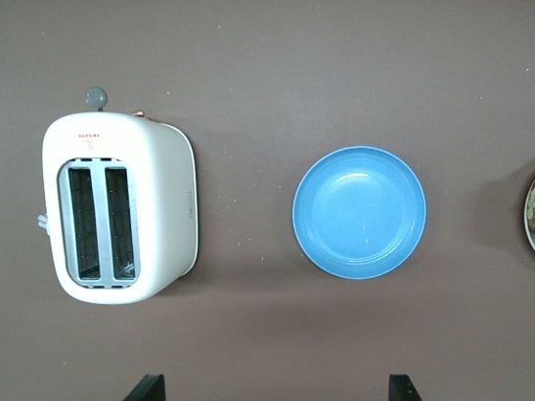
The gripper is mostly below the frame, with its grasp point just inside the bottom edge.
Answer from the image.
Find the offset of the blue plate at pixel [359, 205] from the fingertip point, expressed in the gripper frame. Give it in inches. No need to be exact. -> right by 4 in / up by 3 in / forward by 17 in
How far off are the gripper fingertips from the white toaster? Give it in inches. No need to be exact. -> about 14 in
